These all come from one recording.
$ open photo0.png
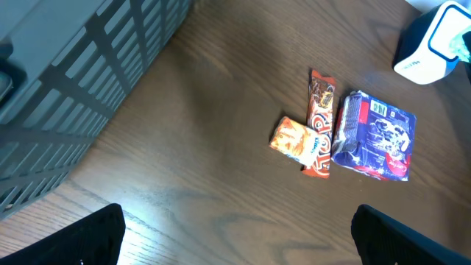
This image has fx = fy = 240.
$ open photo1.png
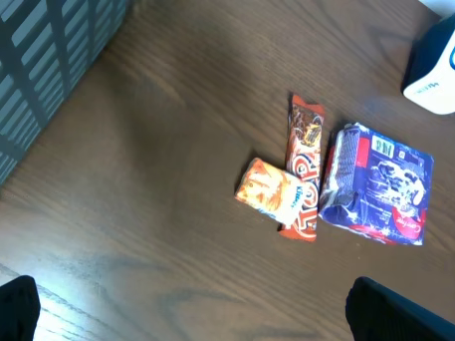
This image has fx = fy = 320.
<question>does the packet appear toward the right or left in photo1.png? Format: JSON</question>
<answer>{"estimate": "right"}</answer>
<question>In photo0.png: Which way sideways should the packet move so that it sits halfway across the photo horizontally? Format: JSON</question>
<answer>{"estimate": "left"}</answer>
